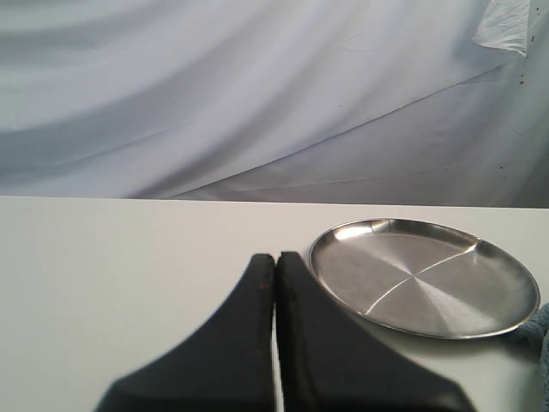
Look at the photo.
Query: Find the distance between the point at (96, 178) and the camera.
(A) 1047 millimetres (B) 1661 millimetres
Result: (A)
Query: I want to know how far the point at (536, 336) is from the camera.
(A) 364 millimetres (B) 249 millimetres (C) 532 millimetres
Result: (A)
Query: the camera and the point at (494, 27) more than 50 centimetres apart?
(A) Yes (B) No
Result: (A)
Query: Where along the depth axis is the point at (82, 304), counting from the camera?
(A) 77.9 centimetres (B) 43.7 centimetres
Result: (B)
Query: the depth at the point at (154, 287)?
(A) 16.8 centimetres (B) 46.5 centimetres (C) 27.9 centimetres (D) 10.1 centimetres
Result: (B)
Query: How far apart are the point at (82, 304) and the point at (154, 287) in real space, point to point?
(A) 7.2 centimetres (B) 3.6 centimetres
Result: (A)
